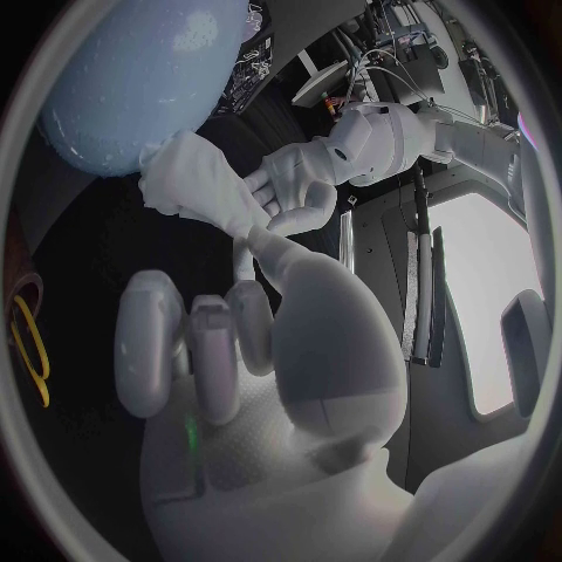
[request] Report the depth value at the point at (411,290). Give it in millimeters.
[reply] Measured from the camera, the point at (411,290) is 400 millimeters away.
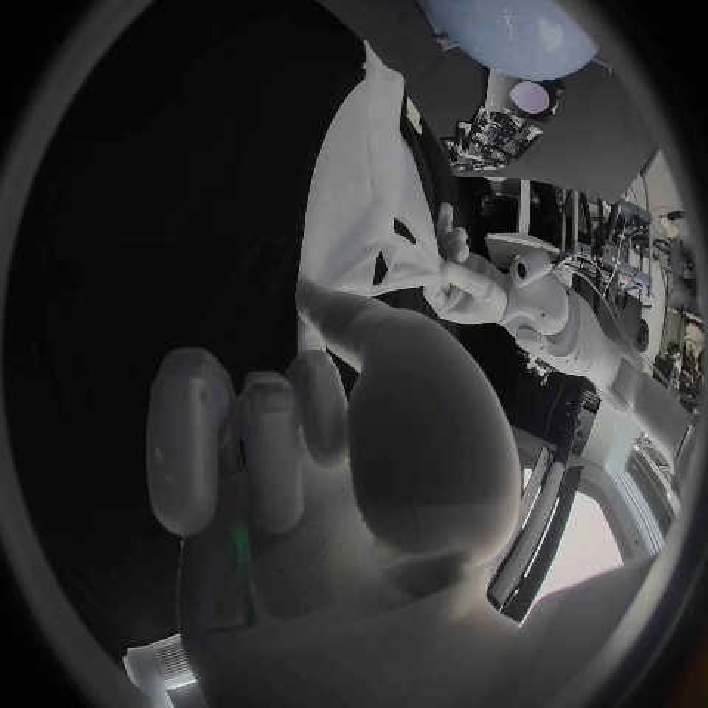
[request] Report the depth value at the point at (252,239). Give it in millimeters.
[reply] Measured from the camera, the point at (252,239) is 406 millimeters away.
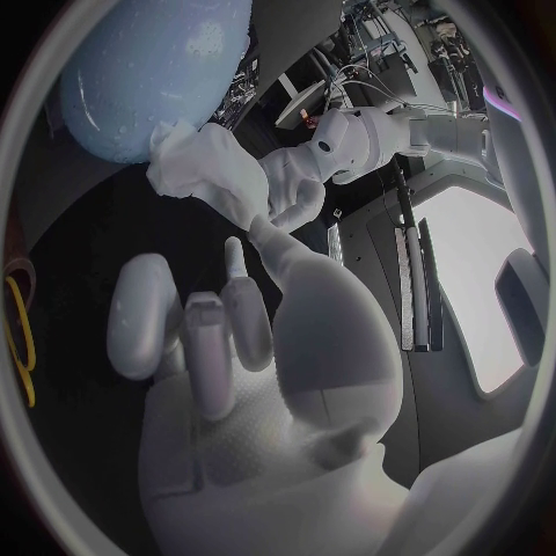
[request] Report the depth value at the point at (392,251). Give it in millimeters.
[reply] Measured from the camera, the point at (392,251) is 1621 millimeters away.
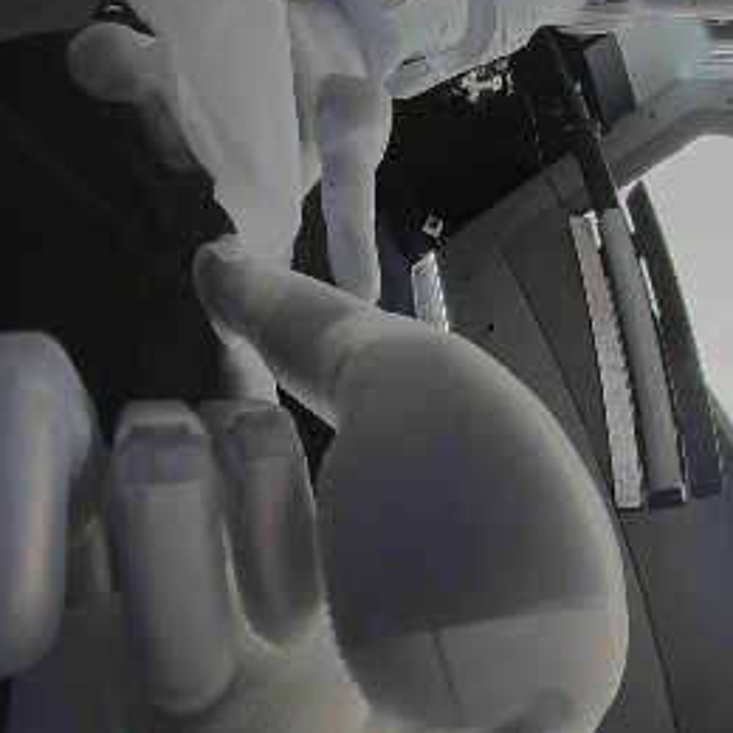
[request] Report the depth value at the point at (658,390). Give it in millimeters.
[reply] Measured from the camera, the point at (658,390) is 405 millimeters away.
